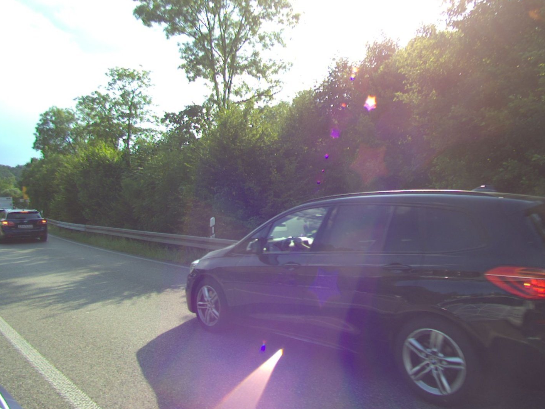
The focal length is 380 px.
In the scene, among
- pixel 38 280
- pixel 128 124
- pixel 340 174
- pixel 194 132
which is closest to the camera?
pixel 38 280

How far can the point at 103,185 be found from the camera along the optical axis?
21321 mm

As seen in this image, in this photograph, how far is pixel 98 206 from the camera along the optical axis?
21.6 metres

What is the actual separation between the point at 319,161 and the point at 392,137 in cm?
265

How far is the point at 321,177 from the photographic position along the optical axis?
14.9 meters

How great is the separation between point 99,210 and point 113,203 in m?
0.75

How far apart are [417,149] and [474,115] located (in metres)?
4.48

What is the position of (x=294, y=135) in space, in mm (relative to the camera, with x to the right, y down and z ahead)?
(867, -2617, 15029)

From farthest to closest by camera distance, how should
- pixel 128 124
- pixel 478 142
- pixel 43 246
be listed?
1. pixel 128 124
2. pixel 43 246
3. pixel 478 142

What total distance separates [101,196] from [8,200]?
5964 centimetres

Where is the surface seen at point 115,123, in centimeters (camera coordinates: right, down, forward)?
(-1758, -891, 4509)

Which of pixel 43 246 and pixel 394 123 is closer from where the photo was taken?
pixel 394 123

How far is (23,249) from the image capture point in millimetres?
15998

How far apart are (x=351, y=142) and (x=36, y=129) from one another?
49889 millimetres

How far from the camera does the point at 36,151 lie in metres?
53.0

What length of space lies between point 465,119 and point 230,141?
6.88 metres

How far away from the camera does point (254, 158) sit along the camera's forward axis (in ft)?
40.2

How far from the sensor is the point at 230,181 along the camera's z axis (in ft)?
41.2

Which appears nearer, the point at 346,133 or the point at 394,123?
the point at 394,123

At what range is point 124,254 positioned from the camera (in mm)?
13748

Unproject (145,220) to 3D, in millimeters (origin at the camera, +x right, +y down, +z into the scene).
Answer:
(-5283, 629, 16620)

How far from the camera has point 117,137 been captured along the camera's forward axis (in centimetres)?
4006

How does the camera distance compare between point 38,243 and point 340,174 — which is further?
point 38,243
